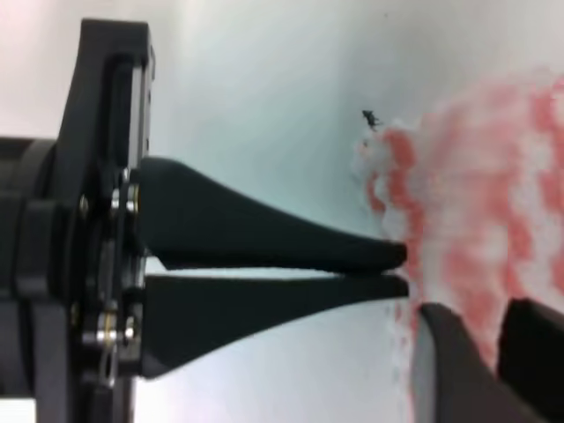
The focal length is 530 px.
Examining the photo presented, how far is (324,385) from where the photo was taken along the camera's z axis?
189 millimetres

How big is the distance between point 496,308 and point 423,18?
0.092m

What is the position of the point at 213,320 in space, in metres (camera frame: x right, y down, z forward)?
(-0.012, 0.019, 0.107)

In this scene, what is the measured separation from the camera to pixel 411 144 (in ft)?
0.563

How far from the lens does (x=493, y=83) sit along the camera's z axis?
0.160 metres

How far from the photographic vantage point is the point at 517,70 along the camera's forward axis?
157mm

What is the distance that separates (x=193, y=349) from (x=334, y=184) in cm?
9.6

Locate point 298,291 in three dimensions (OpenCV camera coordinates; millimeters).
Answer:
(6, 14, 115)

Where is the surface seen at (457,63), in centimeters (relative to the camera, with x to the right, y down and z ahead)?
(5.6, -5.0, 16.4)

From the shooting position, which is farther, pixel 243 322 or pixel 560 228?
pixel 560 228

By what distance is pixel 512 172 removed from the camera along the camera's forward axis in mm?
158

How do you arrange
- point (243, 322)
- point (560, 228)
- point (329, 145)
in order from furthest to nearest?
1. point (329, 145)
2. point (560, 228)
3. point (243, 322)

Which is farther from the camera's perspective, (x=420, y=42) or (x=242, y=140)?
(x=242, y=140)

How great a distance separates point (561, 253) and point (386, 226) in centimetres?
5.1

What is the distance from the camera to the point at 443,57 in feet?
0.546

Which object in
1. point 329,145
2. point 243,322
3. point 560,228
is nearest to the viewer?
point 243,322

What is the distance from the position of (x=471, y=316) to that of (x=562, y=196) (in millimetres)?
44

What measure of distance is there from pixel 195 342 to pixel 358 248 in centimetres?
4.2

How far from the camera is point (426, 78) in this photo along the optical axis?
0.169m

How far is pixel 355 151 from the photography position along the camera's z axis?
0.593 ft

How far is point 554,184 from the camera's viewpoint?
0.502 feet

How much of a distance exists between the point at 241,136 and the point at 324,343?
0.082 meters

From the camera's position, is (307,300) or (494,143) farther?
(494,143)
